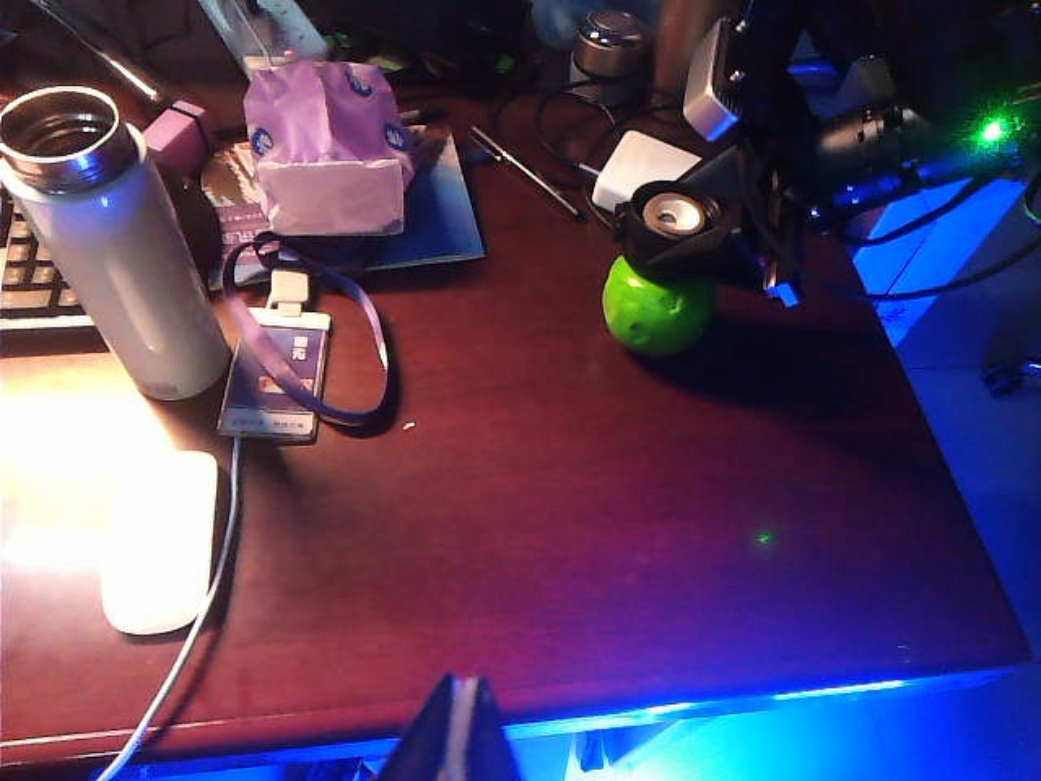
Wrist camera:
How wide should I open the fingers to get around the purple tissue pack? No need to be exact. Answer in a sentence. The real-world width of the purple tissue pack is close to 5 inches.
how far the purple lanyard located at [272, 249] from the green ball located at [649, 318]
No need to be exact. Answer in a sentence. A string stretched from the purple lanyard located at [272, 249] to the green ball located at [649, 318] would measure 11 inches.
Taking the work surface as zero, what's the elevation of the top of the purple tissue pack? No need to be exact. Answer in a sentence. Measured up from the work surface, the highest point of the purple tissue pack is at 4 inches.
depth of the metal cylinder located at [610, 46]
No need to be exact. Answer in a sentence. From the viewpoint of this photo, the metal cylinder located at [610, 46] is 26 inches away.
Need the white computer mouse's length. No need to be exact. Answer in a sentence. The length of the white computer mouse is about 4 inches.
